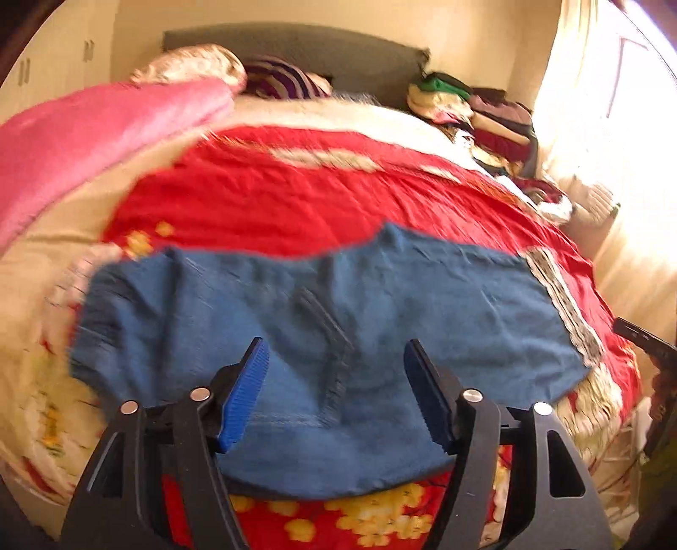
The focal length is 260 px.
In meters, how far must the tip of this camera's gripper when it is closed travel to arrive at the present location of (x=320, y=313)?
0.060

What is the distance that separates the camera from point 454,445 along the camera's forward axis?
0.192 feet

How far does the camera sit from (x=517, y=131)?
1.297 metres

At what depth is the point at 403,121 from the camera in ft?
3.804

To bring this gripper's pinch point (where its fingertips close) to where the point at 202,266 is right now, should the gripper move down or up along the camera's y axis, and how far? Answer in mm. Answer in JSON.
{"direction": "up", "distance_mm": 44}

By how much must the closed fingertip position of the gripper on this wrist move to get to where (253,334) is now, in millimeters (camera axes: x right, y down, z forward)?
(-53, 0, 27)

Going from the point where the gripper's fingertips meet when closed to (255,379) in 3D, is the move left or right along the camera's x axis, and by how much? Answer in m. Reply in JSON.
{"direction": "left", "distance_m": 0.032}

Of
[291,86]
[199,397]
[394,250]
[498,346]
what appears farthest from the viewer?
[291,86]

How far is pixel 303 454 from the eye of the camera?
0.390ft

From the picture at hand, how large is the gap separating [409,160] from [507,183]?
120.0 centimetres

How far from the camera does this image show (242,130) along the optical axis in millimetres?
511

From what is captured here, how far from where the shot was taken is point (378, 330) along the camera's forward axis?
18.9 centimetres

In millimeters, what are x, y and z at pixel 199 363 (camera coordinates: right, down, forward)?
(-72, 44, 119)

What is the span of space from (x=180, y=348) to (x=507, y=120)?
2.092 m

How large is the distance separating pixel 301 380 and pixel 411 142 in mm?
859

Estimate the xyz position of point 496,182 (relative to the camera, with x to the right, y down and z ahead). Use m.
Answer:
(0.502, -0.305, 0.668)

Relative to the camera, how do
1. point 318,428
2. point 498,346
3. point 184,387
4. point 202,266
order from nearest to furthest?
point 184,387 → point 318,428 → point 202,266 → point 498,346

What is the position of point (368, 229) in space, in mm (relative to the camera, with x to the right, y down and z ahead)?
(36, -57, 295)

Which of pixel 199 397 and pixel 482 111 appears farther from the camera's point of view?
pixel 482 111

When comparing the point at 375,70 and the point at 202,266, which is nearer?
the point at 202,266

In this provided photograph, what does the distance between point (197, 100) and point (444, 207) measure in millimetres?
717

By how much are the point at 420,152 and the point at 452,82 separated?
4.300 feet

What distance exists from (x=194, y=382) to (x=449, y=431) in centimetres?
11.6

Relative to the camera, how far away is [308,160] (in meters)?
0.422

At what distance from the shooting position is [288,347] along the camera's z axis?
164 millimetres

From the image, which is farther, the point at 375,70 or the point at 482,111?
the point at 375,70

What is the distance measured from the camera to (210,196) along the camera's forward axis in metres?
0.276
